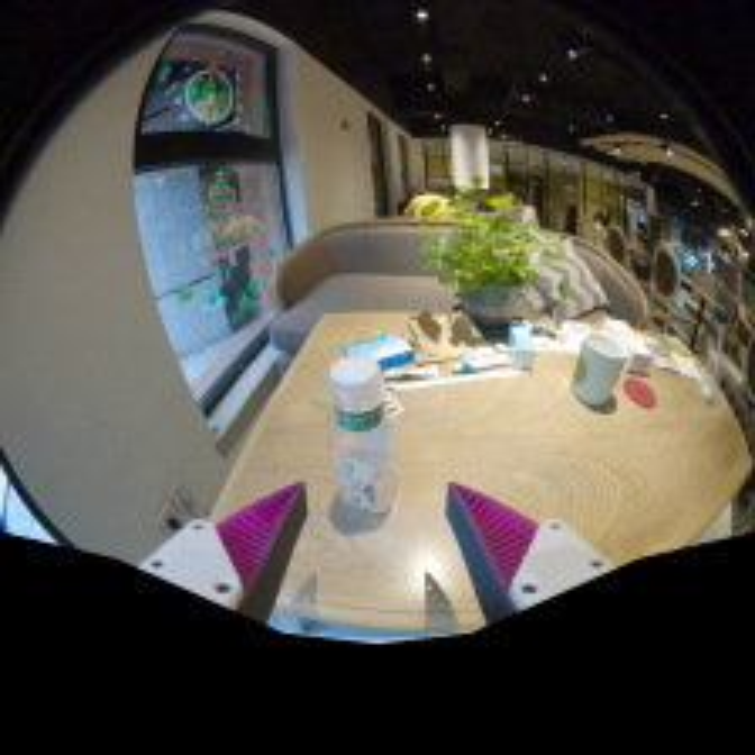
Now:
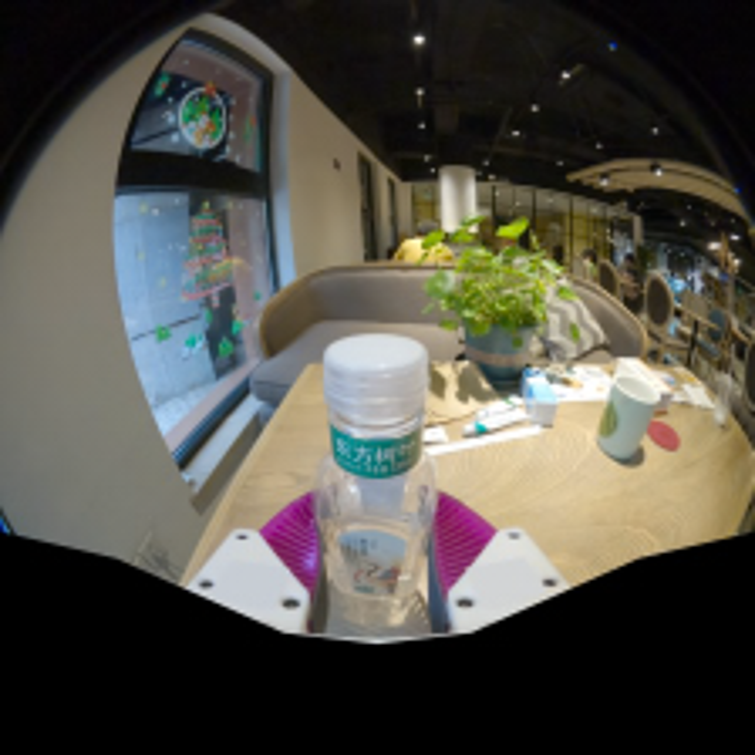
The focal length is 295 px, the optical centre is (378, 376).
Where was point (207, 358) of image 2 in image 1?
[223, 315]
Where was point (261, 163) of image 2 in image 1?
[270, 130]
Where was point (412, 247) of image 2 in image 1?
[422, 203]
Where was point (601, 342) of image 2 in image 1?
[602, 303]
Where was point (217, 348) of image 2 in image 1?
[235, 304]
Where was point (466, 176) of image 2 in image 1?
[477, 136]
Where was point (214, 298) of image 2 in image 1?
[231, 257]
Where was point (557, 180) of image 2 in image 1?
[570, 144]
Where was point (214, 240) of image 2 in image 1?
[228, 206]
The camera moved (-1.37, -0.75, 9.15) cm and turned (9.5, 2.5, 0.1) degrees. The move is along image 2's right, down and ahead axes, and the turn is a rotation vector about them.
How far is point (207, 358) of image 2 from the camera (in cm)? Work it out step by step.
In image 1: (223, 315)
Lens distortion: too large to triangulate
Depth ≈ 109.5 cm
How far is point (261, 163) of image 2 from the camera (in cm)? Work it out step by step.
In image 1: (270, 130)
Lens distortion: too large to triangulate
Depth ≈ 125.6 cm
